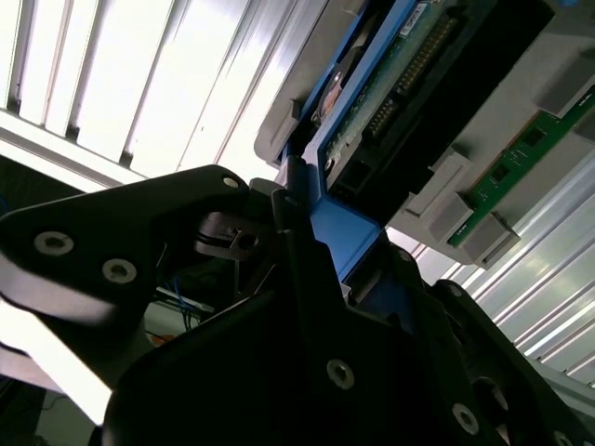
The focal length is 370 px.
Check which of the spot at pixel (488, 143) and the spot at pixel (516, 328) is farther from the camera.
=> Farther: the spot at pixel (516, 328)
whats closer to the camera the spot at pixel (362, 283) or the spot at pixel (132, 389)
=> The nearer one is the spot at pixel (132, 389).
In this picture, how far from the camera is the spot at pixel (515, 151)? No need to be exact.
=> 246 mm from the camera.
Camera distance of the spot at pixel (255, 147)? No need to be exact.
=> Depth: 257 mm.
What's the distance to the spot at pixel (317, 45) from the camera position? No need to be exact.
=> Estimated at 222 mm.
